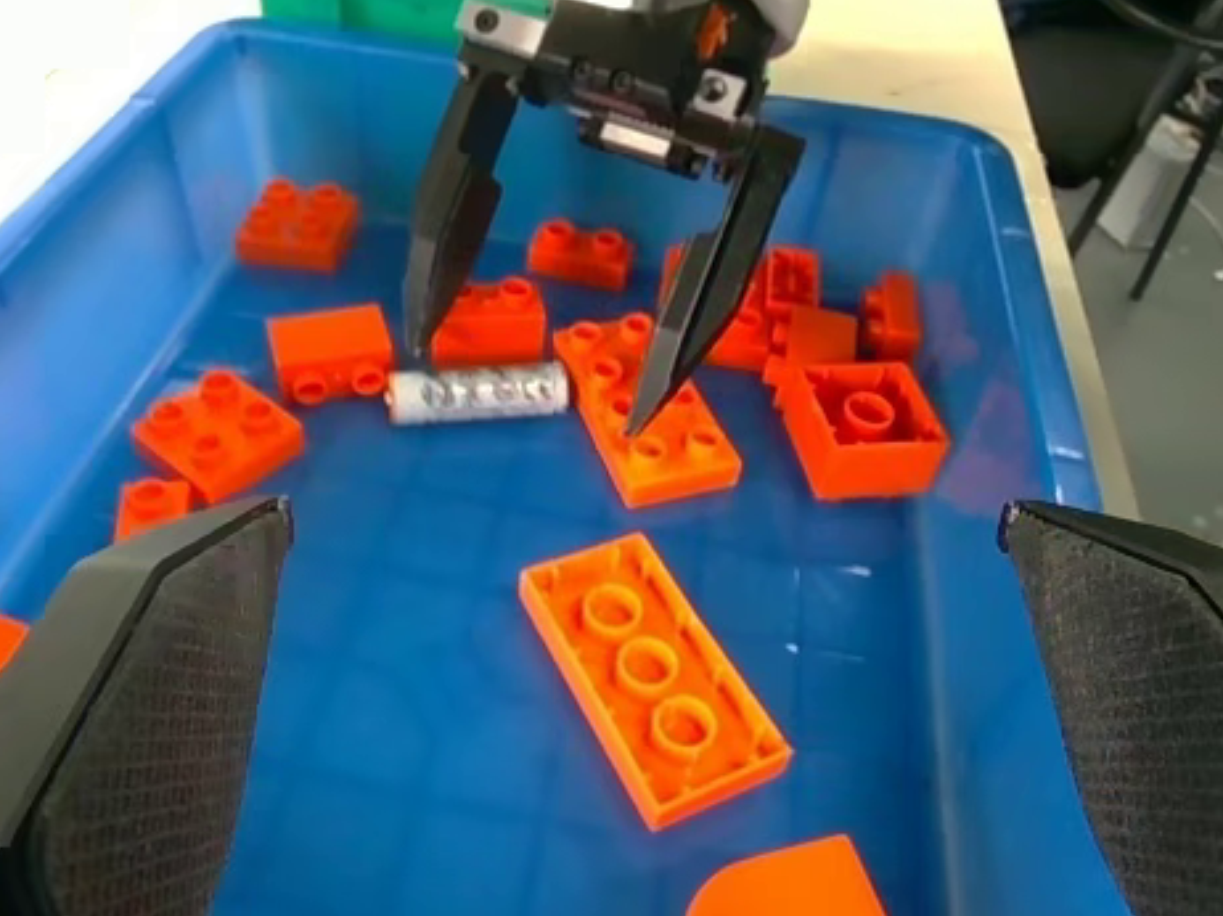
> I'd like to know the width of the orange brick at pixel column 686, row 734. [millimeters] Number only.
30
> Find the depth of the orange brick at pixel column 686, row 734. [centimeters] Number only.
20.4
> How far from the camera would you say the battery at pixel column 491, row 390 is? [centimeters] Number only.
26.3
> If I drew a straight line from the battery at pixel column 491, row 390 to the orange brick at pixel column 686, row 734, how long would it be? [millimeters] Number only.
101
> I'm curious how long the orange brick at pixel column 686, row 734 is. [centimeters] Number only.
5.8
